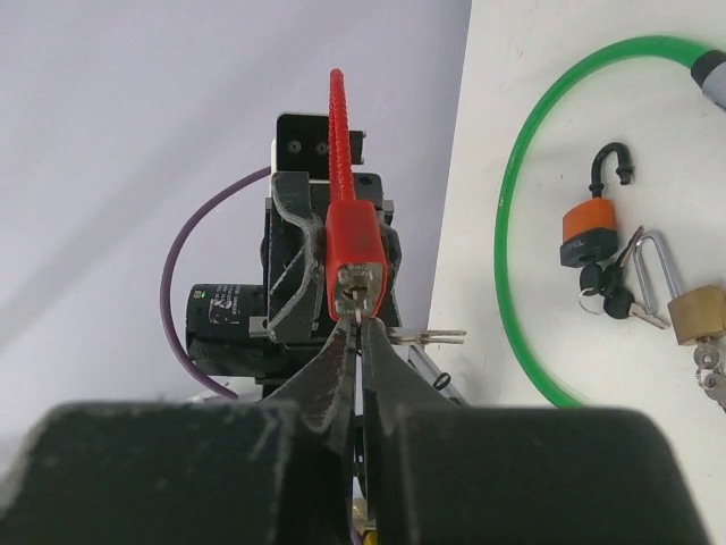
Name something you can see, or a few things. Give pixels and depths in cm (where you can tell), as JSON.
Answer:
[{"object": "orange padlock", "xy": [589, 231], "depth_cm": 32.0}, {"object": "brass padlock", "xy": [698, 312], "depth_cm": 24.0}, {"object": "red ribbed cable", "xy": [337, 136]}, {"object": "thin silver key", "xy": [357, 304], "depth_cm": 14.7}, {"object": "green cable", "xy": [503, 209]}, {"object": "white table", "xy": [499, 92], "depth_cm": 52.1}]

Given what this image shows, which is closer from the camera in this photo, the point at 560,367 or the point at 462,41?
the point at 560,367

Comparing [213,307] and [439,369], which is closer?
[213,307]

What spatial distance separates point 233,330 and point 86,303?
51.8 cm

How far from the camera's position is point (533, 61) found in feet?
1.48

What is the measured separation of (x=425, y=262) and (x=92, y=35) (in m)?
0.61

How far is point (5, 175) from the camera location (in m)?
0.63

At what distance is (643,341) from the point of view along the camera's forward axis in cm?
28.9

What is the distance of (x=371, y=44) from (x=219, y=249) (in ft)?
1.32

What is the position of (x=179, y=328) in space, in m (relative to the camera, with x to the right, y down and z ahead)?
(-0.303, 0.087, 0.721)

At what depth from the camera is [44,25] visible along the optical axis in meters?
0.60

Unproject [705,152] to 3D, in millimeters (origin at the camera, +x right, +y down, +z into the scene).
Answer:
(199, -72, 256)

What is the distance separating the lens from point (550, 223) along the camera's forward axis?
1.315 ft

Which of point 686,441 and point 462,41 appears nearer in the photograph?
point 686,441

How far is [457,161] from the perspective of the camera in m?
0.64

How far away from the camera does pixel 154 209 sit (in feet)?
2.22

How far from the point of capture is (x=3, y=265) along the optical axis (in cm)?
65.3

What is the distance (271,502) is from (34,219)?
2.589ft
